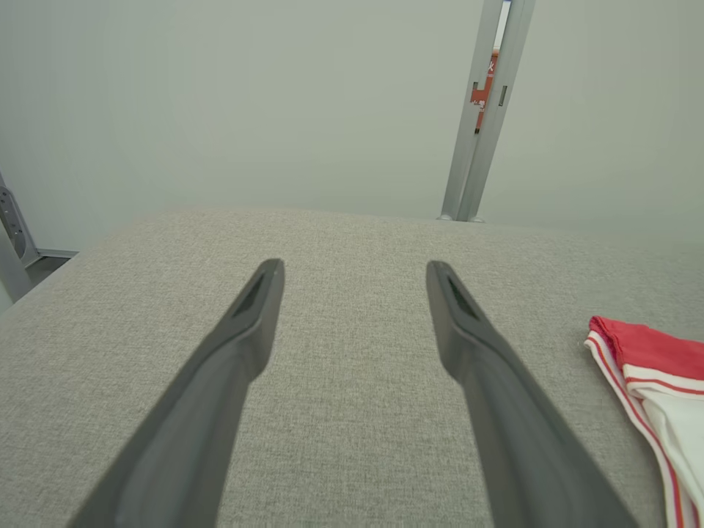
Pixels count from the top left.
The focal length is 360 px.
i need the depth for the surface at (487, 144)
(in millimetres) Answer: The surface at (487, 144) is at a depth of 685 millimetres.
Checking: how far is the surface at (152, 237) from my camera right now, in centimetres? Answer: The range from the camera to the surface at (152, 237) is 38.1 centimetres.
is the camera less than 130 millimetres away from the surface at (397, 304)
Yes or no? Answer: No
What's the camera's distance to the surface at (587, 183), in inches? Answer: The z-distance from the camera to the surface at (587, 183) is 28.3 inches.
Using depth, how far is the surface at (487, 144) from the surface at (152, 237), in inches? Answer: The segment joining the surface at (487, 144) and the surface at (152, 237) has a length of 23.9 inches.
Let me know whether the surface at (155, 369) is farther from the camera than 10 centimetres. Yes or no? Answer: Yes
